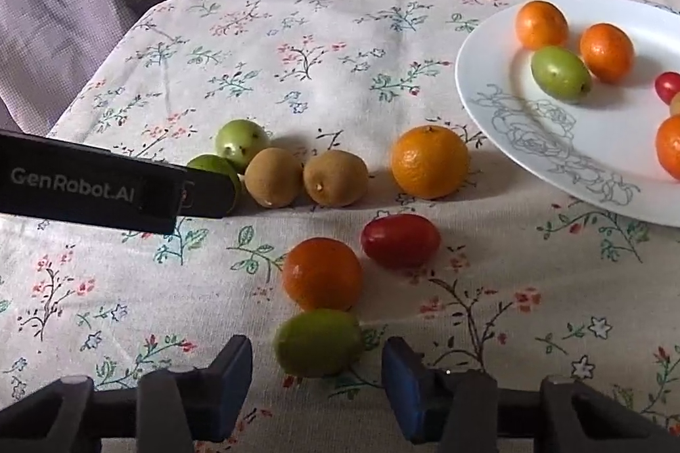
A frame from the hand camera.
Q: Judging by the image, how wide do you think the smooth red tomato at pixel <400, 240> is? (Unit: cm)
A: 2.2cm
Q: How long is the smooth red tomato at pixel <400, 240> at its longest point? (Unit: cm)
A: 3.2cm
Q: distance the oval green fruit at pixel <319, 342> and the smaller orange at pixel <321, 273>
(Unit: cm)
A: 2.5cm
Q: The smooth red tomato at pixel <400, 240> from the large orange at pixel <430, 161>, distance? (Unit: cm)
A: 3.8cm
Q: nearer the camera? the oval green fruit at pixel <319, 342> or the large orange at pixel <430, 161>
A: The oval green fruit
Q: How far off is the smaller orange at pixel <321, 273> from whoever took this picture? (Unit: cm)
A: 17.5cm
